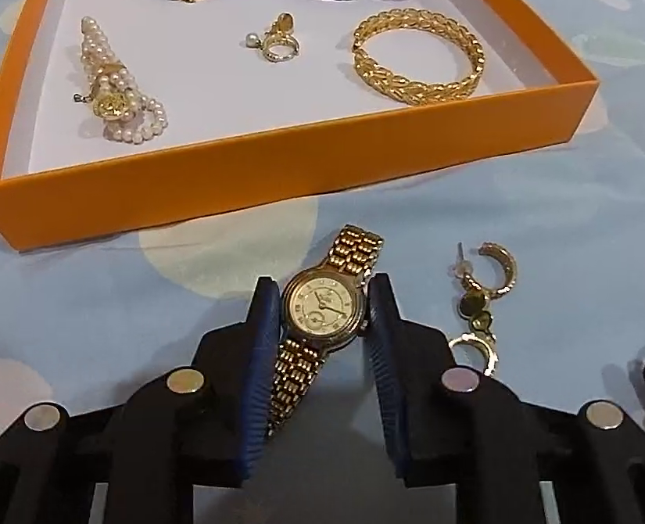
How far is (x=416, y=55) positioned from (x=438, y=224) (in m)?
0.088

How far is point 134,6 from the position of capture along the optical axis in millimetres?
198

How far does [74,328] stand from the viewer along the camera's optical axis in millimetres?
123

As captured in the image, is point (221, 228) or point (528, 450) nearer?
point (528, 450)

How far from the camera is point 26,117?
14.8 centimetres

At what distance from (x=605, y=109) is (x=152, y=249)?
0.629 ft

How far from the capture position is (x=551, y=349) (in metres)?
0.128

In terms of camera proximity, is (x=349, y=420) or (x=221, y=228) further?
(x=221, y=228)

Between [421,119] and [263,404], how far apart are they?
88mm

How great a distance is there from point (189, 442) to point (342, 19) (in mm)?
190

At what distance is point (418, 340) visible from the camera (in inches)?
3.85

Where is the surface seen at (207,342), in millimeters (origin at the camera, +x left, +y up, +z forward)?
(24, -18, 99)

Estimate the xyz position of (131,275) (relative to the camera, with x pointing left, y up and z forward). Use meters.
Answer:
(0.055, -0.006, 0.131)

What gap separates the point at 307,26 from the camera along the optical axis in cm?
19.5

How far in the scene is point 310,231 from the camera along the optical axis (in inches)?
5.51

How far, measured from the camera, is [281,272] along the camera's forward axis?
0.440 ft

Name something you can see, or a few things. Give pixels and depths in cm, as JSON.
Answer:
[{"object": "gold watch", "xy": [321, 307], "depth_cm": 12.1}]

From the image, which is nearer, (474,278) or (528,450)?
(528,450)
